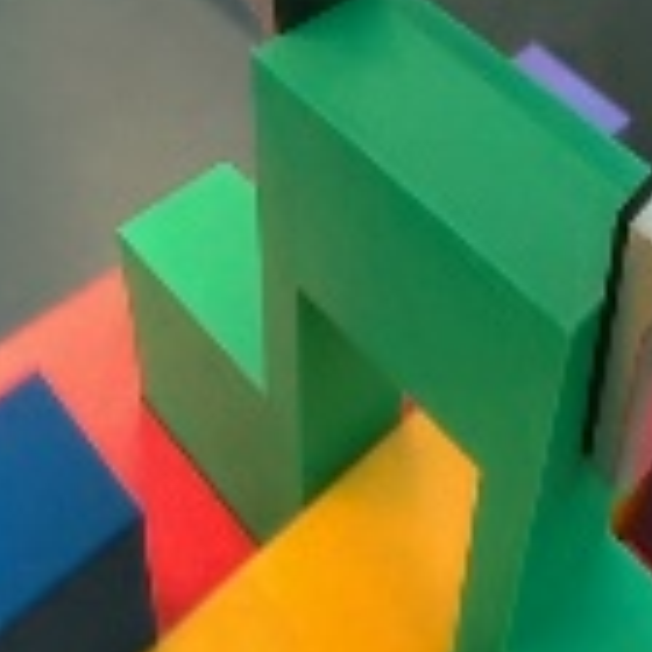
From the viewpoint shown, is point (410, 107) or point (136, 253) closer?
point (410, 107)

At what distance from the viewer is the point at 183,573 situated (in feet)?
0.66

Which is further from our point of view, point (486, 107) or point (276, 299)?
point (276, 299)

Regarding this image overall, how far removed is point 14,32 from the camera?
0.41m

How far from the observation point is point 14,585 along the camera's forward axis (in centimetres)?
13.5

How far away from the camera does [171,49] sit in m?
0.41

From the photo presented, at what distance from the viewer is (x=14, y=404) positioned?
0.15 meters

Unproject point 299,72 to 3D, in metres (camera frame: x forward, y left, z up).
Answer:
(0.135, 0.003, 0.027)

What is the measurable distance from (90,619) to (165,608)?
0.166 feet

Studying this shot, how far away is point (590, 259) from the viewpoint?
112 millimetres

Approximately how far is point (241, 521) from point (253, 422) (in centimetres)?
3.3

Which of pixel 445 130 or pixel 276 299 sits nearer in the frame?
pixel 445 130

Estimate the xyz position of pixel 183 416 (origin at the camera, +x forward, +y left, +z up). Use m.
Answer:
(0.208, 0.032, -0.016)

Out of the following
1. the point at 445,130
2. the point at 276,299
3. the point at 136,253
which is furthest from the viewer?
the point at 136,253

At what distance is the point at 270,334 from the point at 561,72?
0.10 metres

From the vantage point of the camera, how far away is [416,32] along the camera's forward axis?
141mm

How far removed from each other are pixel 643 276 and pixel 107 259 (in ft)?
0.86

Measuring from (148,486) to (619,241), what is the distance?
13.9cm

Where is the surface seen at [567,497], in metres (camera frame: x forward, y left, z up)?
(0.128, -0.035, -0.019)

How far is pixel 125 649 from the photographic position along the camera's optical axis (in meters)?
0.16

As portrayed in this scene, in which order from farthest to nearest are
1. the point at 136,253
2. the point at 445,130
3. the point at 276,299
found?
the point at 136,253 → the point at 276,299 → the point at 445,130

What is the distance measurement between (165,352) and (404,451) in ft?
0.18

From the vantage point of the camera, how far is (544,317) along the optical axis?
0.11 m
